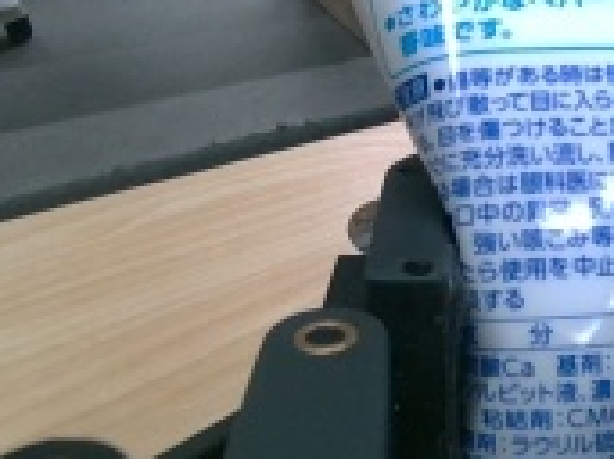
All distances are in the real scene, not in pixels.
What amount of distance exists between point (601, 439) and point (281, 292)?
26.3 centimetres

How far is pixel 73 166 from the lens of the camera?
4.321 ft

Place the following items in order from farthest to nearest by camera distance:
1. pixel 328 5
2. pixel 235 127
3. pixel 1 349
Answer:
pixel 328 5
pixel 235 127
pixel 1 349

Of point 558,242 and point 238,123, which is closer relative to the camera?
point 558,242

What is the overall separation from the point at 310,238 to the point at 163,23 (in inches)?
56.79

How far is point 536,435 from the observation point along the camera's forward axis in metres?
0.077

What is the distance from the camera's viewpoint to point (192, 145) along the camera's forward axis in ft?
4.451

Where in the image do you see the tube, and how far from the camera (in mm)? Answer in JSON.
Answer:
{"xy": [536, 80], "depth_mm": 77}

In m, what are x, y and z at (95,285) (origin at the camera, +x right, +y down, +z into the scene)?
(-0.084, 0.022, 0.342)

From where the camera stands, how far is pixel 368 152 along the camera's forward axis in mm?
414

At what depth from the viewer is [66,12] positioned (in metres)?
1.737

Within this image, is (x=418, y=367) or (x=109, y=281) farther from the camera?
(x=109, y=281)

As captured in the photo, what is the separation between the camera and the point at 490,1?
3.07 inches

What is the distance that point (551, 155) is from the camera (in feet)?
0.253

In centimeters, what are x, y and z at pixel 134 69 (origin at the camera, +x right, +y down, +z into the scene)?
(-32.1, -30.9, 154.9)

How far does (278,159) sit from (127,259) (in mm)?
95

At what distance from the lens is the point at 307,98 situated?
146.8 centimetres

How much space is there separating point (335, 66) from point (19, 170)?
0.603 m
